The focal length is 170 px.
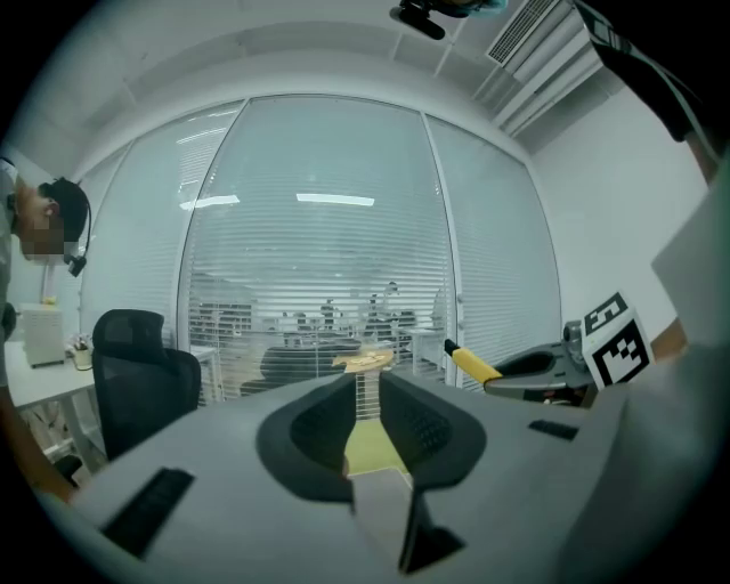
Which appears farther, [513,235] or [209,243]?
[513,235]

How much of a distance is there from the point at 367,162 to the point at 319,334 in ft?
2.375

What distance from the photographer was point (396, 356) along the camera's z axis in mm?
580

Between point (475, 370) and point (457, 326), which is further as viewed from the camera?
point (457, 326)

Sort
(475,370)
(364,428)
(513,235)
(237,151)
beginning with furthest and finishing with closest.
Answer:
1. (513,235)
2. (237,151)
3. (364,428)
4. (475,370)

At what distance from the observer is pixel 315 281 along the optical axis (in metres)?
0.552

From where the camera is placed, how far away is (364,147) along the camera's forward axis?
650 millimetres

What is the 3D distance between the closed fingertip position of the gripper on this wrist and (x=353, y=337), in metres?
0.463

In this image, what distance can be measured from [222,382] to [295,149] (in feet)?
3.160

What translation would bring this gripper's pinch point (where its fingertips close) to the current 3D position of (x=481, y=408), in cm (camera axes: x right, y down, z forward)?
(3.5, -1.0, -6.1)

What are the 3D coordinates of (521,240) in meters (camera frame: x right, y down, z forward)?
(0.923, -0.300, 0.785)

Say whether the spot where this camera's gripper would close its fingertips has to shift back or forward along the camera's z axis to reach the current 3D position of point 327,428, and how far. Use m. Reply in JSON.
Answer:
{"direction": "back", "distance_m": 0.036}

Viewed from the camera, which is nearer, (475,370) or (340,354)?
(475,370)

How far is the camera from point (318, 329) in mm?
542

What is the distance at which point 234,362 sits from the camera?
47.9 cm

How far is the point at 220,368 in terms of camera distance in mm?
465

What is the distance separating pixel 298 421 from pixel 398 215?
693 mm

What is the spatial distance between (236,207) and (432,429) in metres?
0.780

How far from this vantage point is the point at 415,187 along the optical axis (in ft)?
2.190

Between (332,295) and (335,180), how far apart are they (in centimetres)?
45.2

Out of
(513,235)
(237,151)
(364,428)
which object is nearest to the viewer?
(364,428)

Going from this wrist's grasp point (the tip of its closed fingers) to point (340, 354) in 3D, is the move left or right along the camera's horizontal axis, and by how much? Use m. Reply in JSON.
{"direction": "left", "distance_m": 0.091}

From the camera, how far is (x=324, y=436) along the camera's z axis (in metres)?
0.071

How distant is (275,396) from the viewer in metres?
0.064

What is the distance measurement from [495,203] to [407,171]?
0.551 m

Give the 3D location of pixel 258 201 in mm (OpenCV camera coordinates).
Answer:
(-397, -333, 537)

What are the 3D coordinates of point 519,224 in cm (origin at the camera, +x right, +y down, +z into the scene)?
(94.0, -40.8, 80.0)
